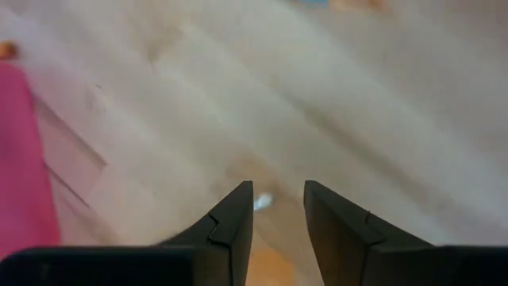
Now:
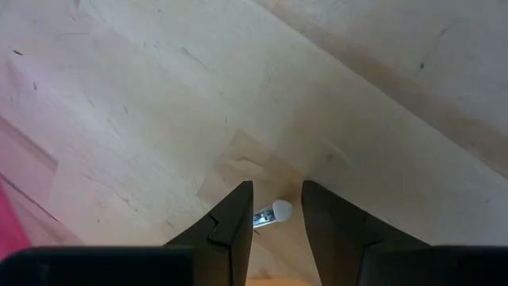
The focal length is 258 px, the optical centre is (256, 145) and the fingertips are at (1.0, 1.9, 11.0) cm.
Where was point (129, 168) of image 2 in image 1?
[163, 170]
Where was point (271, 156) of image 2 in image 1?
[266, 167]
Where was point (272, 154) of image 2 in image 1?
[267, 166]
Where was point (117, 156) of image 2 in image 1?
[156, 162]
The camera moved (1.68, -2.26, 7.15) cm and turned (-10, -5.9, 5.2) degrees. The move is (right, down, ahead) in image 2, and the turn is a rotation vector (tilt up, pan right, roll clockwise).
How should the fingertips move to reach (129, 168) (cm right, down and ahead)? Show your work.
In image 1: (163, 170)
Lens distortion: small
Corrected for the turn = (163, 170) rotated by (10, 5.9, -5.2) degrees = (193, 132)
Parallax in x = 193 − 129 = 64 px
Pixels from centre = 193 − 256 = -63 px
Depth = (focal length × move right − pixels from centre × move ahead) ÷ parallax = (258 × 1.68 − (-63) × 7.15) ÷ 64 = (433.44 − (-450.45)) ÷ 64 = 883.89 ÷ 64 = 13.8 cm
Right of the camera = (x − centre x) × depth ÷ focal length = (129 − 256) × 13.8 ÷ 258 = -6.8 cm
Down from the camera = (y − centre y) × depth ÷ focal length = (168 − 145) × 13.8 ÷ 258 = 1.2 cm
From the fingertips = (right, down, depth) − fingertips = (-6.8, 1.2, 13.8) − (1.0, 1.9, 11.0) = (-7.8, -0.7, 2.8) cm
Would closing now pinch that exact spot? no
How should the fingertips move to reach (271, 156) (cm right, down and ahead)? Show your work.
In image 1: (266, 167)
Lens distortion: small
Corrected for the turn = (266, 167) rotated by (10, 5.9, -5.2) degrees = (293, 120)
Parallax in y = 120 − 156 = -36 px
Pixels from centre = 120 − 145 = -25 px
Depth = (focal length × move down − pixels from centre × move ahead) ÷ parallax = (258 × (-2.26) − (-25) × 7.15) ÷ (-36) = (-583.08 − (-178.75)) ÷ (-36) = -404.33 ÷ (-36) = 11.2 cm
Right of the camera = (x − centre x) × depth ÷ focal length = (271 − 256) × 11.2 ÷ 258 = 0.7 cm
Down from the camera = (y − centre y) × depth ÷ focal length = (156 − 145) × 11.2 ÷ 258 = 0.5 cm
From the fingertips = (right, down, depth) − fingertips = (0.7, 0.5, 11.2) − (1.0, 1.9, 11.0) = (-0.3, -1.4, 0.2) cm
Would closing now pinch that exact spot? maybe
